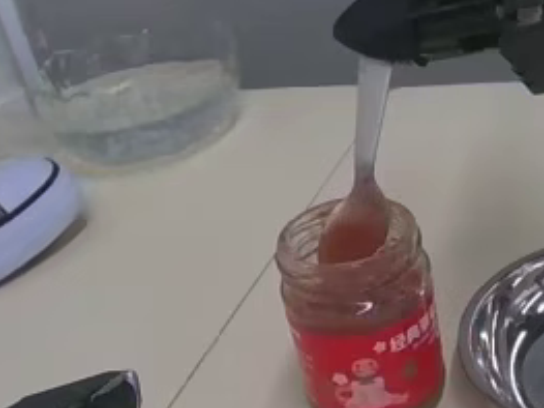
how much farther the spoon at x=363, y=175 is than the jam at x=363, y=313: 4.3 cm.
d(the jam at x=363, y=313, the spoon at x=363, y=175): 6.6 cm.
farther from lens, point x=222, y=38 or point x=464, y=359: Point x=222, y=38.
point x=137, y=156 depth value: 60.9 cm.
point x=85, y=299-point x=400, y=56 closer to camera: Point x=400, y=56.
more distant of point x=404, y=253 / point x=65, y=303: Point x=65, y=303.
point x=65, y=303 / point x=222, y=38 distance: 28.1 cm.
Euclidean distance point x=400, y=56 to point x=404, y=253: 7.3 cm.
